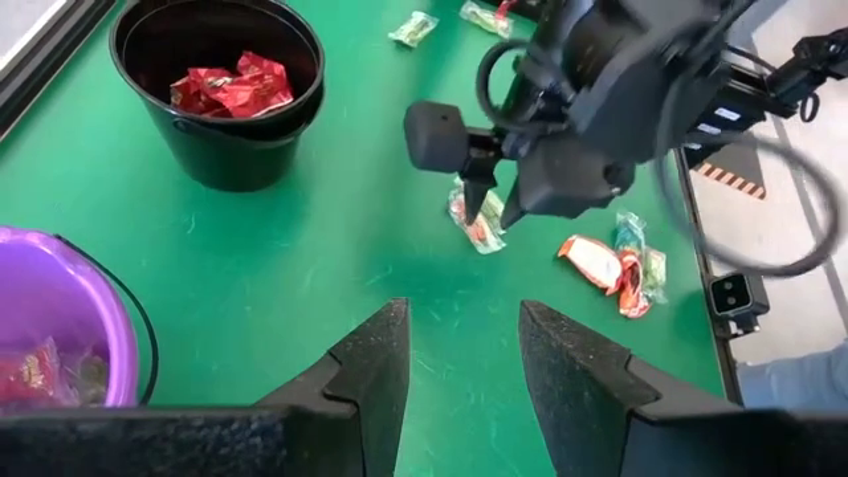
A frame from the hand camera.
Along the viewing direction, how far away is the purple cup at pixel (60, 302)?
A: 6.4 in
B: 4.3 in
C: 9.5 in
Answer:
C
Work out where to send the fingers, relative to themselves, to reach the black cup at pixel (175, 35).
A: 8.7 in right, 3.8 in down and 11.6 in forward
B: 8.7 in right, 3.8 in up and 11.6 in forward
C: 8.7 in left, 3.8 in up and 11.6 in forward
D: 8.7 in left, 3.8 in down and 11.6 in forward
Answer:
C
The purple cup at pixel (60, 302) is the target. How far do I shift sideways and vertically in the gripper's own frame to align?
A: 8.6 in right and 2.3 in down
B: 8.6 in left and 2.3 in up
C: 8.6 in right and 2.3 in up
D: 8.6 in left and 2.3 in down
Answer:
D
